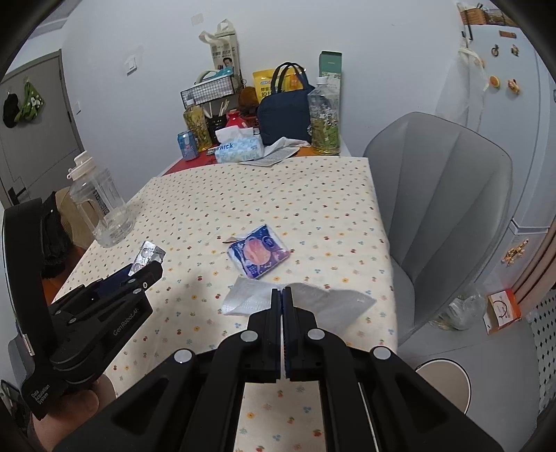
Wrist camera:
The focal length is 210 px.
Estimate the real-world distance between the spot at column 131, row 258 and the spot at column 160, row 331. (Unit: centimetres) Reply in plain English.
The spot at column 131, row 258 and the spot at column 160, row 331 are 19.5 centimetres apart.
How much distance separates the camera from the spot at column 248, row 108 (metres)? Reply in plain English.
The spot at column 248, row 108 is at a depth of 0.822 metres.
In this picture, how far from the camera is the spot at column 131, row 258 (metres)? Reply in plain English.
The distance from the camera to the spot at column 131, row 258 is 0.350 metres.
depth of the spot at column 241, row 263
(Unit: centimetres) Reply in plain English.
Seen from the camera, the spot at column 241, row 263 lies at a depth of 27.2 centimetres.
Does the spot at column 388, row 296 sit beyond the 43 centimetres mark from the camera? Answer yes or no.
No.
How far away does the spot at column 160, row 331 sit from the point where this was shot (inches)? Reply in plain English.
Along the camera's viewing axis, the spot at column 160, row 331 is 9.2 inches out.
